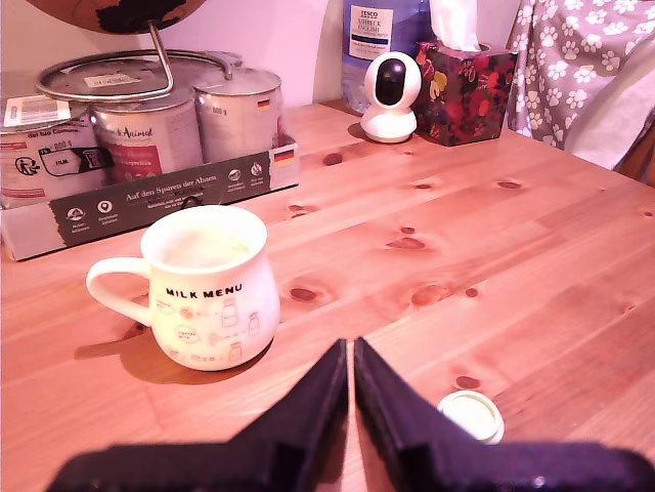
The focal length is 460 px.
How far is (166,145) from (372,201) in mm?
233

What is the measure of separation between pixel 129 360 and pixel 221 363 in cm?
7.4

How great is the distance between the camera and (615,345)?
36.5cm

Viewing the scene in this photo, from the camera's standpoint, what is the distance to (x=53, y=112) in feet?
1.404

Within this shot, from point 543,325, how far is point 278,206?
295mm

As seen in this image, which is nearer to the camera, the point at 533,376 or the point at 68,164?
the point at 533,376

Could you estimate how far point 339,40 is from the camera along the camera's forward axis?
0.809 meters

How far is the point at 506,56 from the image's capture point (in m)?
0.641

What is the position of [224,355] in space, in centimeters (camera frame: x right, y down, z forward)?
(-6.9, 7.4, 31.8)

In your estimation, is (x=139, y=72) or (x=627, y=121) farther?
(x=627, y=121)

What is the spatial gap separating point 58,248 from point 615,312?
1.670 feet

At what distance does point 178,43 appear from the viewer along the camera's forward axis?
675 mm

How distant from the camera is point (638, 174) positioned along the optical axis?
0.679 m

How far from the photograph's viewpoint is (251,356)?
0.331m

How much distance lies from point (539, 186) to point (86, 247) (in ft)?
1.723

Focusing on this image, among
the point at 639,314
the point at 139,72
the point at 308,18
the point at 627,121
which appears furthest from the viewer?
the point at 308,18

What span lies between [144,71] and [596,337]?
521 millimetres

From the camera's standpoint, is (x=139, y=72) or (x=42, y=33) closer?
(x=139, y=72)

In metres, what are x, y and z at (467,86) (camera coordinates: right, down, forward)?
(0.194, -0.221, 0.644)

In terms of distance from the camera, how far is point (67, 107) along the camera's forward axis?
439mm

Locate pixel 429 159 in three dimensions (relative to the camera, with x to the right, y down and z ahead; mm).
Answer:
(143, -122, 648)

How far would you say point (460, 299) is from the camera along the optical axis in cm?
40.5

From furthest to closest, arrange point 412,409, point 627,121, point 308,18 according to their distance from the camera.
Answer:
1. point 308,18
2. point 627,121
3. point 412,409
